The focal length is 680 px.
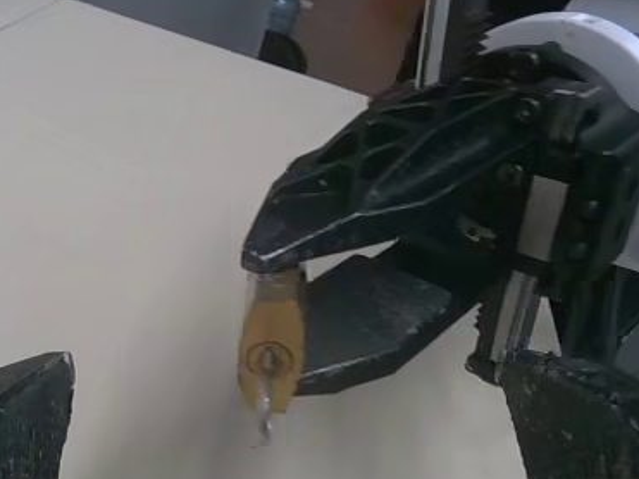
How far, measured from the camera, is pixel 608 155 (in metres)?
0.140

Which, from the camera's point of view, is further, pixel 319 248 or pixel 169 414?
pixel 169 414

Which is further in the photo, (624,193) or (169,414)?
(169,414)

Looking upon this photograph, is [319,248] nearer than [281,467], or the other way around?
[319,248]

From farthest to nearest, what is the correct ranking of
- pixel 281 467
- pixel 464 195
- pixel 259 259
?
pixel 281 467 > pixel 464 195 > pixel 259 259

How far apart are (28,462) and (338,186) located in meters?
0.069

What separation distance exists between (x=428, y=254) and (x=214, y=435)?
4.42 inches

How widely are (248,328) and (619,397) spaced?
5.7cm

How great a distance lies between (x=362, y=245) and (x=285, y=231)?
0.014m

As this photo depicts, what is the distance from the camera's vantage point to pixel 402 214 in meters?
0.122

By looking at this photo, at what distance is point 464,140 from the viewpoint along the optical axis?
0.137 m

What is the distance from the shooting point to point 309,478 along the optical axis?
0.234 meters

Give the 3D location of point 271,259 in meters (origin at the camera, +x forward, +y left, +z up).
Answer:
(0.110, 0.008, -0.003)

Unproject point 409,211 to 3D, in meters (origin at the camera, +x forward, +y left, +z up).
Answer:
(0.123, -0.015, 0.005)

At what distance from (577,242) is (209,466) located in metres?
0.139

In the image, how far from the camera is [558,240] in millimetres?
151

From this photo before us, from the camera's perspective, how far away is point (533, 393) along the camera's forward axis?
0.313 feet

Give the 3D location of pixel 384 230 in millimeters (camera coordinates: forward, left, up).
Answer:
(121, -11, 1)

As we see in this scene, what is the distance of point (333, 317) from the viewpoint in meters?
0.143

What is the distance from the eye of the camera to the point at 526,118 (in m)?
0.145

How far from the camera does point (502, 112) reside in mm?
144

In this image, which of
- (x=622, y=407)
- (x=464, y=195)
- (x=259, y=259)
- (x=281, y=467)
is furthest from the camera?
(x=281, y=467)

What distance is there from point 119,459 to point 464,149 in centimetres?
14.9
